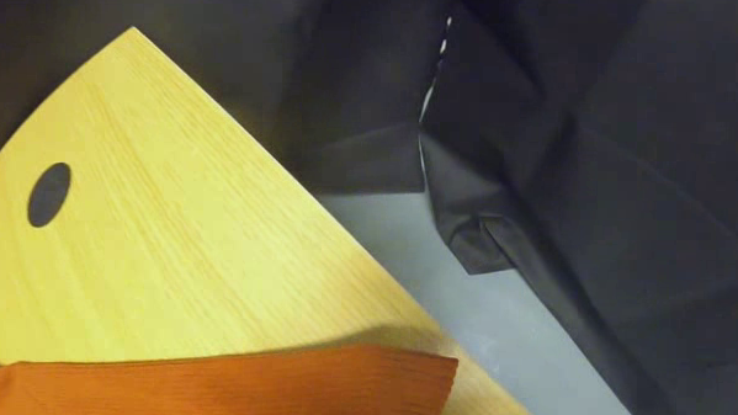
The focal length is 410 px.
Query: depth from camera for the table at x=147, y=245
[1] 0.200 meters [2] 0.341 meters
Result: 1
Query: depth from camera for pixel x=408, y=261
[1] 0.534 meters [2] 0.132 meters [3] 1.073 meters [4] 0.266 meters
Result: 3
Query: depth from camera for pixel x=211, y=239
[1] 0.462 meters [2] 0.711 meters [3] 0.300 meters [4] 0.195 meters
Result: 4
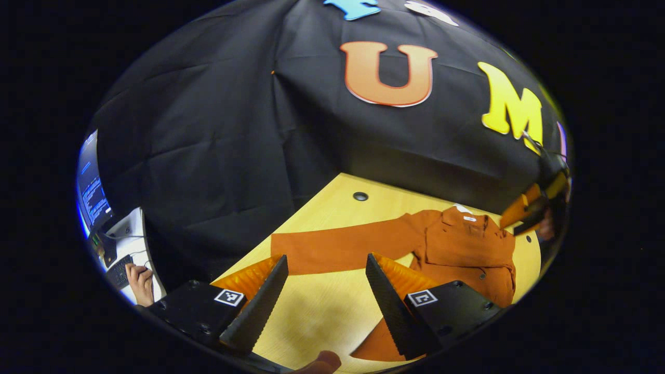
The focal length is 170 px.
Query: depth from camera for the pale wood table at x=333, y=218
[1] 0.433 meters [2] 0.276 meters [3] 0.177 meters [4] 0.113 meters
Result: 1
Query: depth from camera for pixel x=303, y=91
[1] 0.100 meters [2] 0.046 meters [3] 0.471 meters [4] 0.217 meters
Result: 3
Query: depth from camera for pixel x=411, y=261
[1] 0.618 meters [2] 0.154 meters [3] 0.309 meters [4] 0.077 meters
Result: 3
